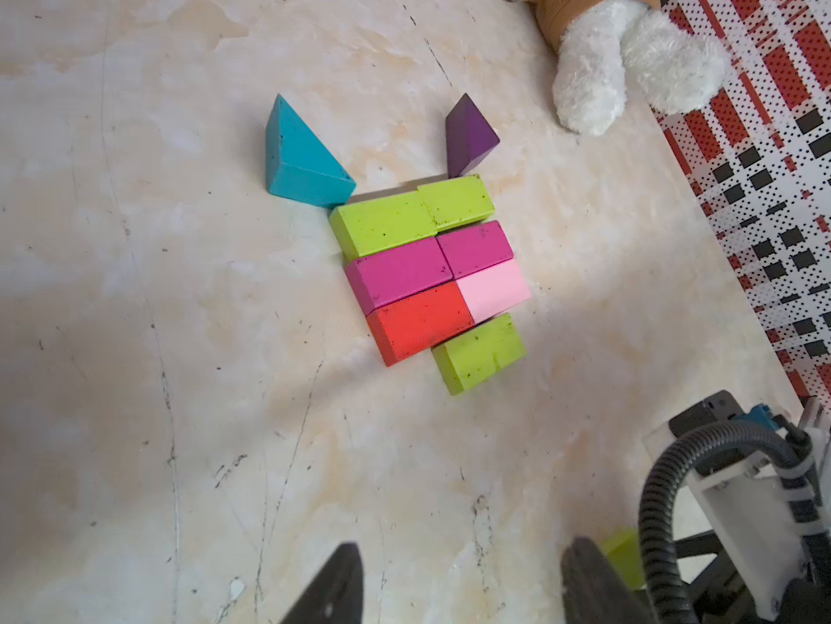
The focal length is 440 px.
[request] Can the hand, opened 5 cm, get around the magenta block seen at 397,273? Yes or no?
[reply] yes
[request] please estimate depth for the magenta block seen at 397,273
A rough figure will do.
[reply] 26 cm
